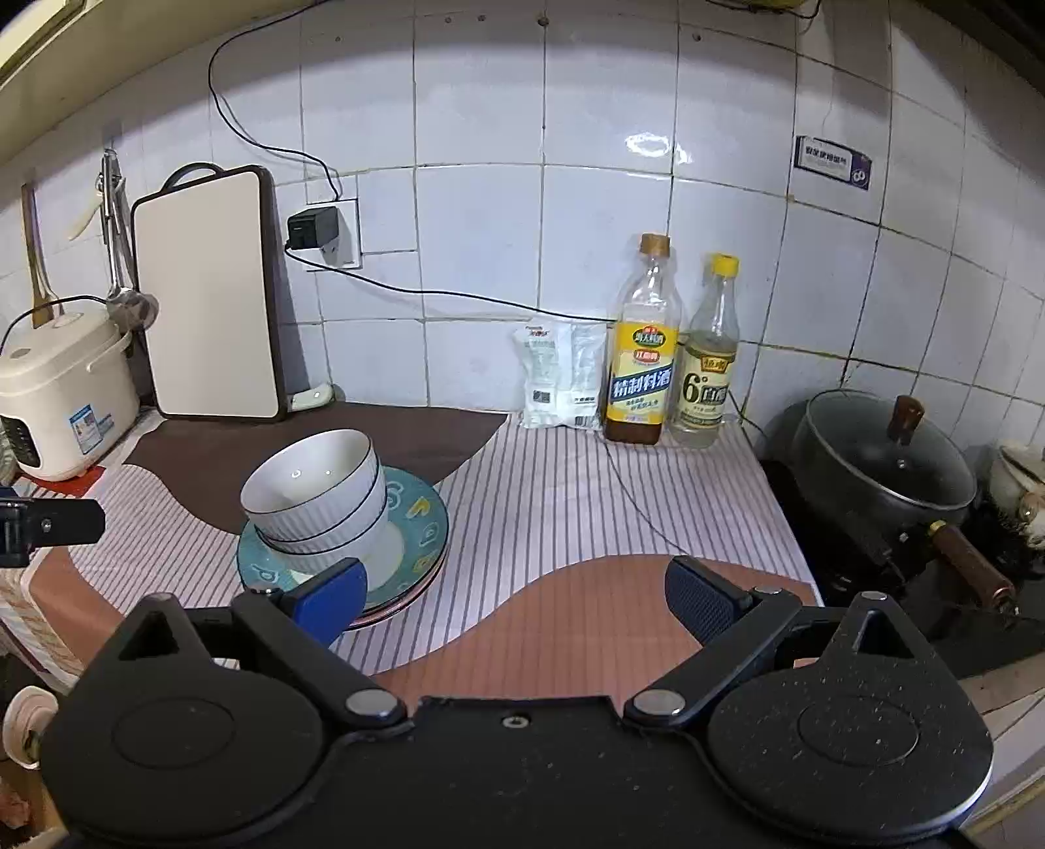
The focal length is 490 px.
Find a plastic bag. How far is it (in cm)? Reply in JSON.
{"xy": [560, 352], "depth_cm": 59.9}
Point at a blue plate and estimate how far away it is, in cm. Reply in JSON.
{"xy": [411, 543], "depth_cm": 43.5}
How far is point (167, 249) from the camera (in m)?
0.536
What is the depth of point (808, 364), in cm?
59.0
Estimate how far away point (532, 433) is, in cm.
62.8
